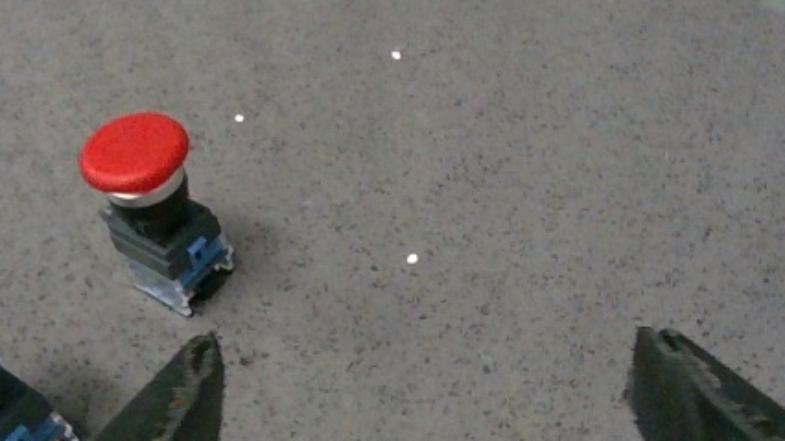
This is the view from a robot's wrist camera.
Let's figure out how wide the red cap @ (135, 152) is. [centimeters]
3.6
